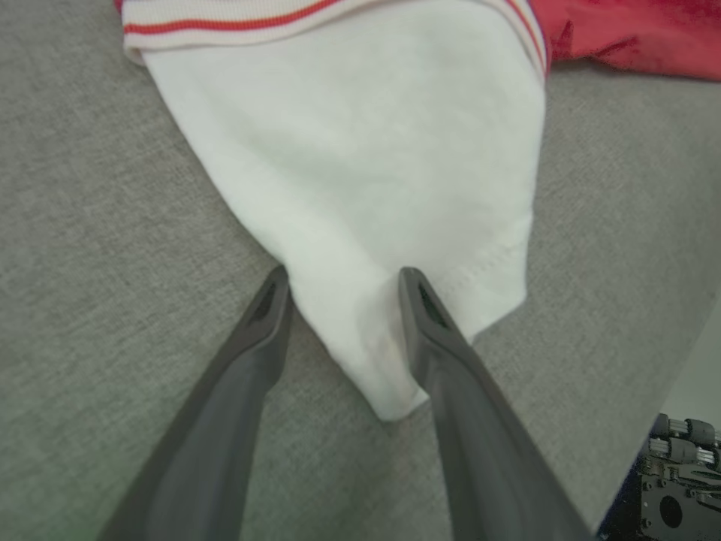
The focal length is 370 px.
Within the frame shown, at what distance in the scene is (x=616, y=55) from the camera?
178 millimetres

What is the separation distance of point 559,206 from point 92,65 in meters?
0.162

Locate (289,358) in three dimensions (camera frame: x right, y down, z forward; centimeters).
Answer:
(-1.8, 2.2, 9.2)

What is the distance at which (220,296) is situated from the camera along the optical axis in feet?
0.294

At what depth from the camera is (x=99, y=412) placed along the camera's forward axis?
74 millimetres

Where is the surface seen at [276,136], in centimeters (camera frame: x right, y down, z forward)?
(-2.4, -3.9, 10.3)

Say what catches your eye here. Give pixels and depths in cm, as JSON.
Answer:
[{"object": "white sleeve", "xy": [365, 165], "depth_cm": 10.5}]

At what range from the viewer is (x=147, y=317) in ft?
0.271

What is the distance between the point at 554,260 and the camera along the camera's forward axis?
0.437 feet

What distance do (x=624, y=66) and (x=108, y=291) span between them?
24.5cm

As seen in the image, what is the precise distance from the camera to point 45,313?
0.076 m

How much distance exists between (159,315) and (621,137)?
20.3cm

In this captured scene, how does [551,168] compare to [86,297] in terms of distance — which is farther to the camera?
[551,168]

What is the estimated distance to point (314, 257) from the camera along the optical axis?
10.0cm

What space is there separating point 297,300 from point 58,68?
0.095 metres

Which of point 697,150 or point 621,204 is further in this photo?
point 697,150

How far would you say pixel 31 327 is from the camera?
7.4 cm

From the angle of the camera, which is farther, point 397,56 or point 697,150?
point 697,150
